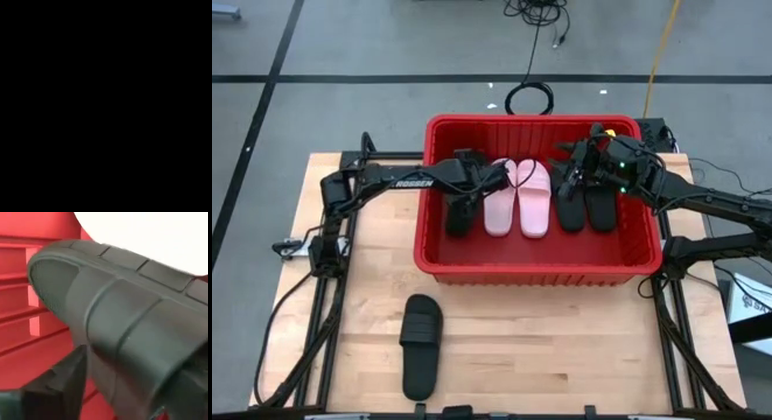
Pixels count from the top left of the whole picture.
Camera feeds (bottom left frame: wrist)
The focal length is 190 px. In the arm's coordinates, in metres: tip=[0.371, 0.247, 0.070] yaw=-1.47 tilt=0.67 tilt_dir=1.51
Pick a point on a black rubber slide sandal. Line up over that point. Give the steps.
Black rubber slide sandal: at (145, 339)
Spot straight below the gripper: (118, 350)
Offset right in the image ~ 0.023 m
Offset up in the image ~ 0.017 m
Image right, in the arm's axes = (cos(yaw), sin(yaw)) = (cos(-1.47), sin(-1.47)) = (0.101, -0.995)
Image up, in the arm's axes = (-sin(yaw), cos(yaw)) = (0.995, 0.101)
Move = offset right * image right + offset up * image up = 0.023 * (0.101, -0.995) + 0.017 * (0.995, 0.101) = (0.019, -0.021) m
New position = tip + move = (0.371, 0.247) + (0.019, -0.021) = (0.390, 0.226) m
Length of the move = sqrt(0.019**2 + (-0.021)**2) = 0.028 m
Lined up before the move (within 0.02 m)? 0.028 >= 0.02, so no
